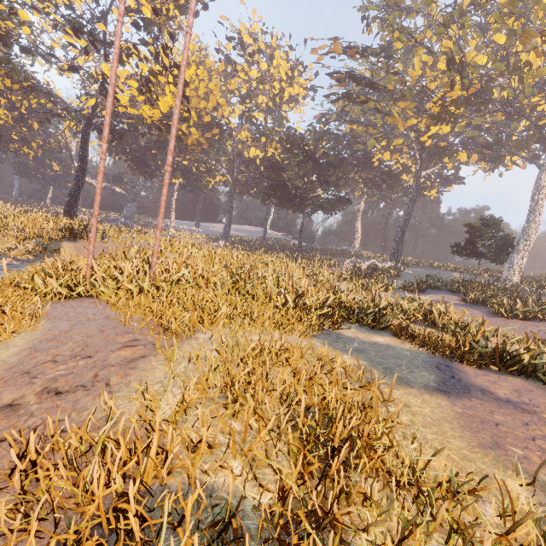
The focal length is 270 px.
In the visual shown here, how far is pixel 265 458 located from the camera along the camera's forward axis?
108 inches

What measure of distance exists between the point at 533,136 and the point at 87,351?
4243cm

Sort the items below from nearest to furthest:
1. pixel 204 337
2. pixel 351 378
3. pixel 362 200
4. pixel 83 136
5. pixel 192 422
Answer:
pixel 192 422, pixel 351 378, pixel 204 337, pixel 83 136, pixel 362 200

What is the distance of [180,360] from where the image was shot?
479 centimetres

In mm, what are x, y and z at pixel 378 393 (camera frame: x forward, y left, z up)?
(4539, -1752, -2007)

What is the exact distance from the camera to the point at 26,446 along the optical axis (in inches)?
110

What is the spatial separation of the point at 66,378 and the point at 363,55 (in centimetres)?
3524

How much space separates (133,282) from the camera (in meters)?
9.05

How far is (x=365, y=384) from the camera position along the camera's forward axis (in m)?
4.80

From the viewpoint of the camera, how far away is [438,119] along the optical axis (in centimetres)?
2648

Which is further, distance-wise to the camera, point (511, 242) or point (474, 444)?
point (511, 242)

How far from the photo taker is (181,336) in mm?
5781

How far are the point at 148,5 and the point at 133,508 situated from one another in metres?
37.6

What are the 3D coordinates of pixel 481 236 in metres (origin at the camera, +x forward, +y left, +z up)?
(26.84, -20.51, 3.57)

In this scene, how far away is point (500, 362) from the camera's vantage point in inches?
280

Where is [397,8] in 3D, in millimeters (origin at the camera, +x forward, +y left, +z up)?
(31844, -14578, 30799)

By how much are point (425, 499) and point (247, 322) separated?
15.7ft

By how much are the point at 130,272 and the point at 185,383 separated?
22.3 feet

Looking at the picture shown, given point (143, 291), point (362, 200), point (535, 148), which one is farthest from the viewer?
point (362, 200)

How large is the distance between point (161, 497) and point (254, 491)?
2.73 ft

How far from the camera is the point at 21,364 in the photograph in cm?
438

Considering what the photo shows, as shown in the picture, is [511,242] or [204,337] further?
[511,242]

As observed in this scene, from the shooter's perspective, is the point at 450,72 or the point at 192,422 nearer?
the point at 192,422
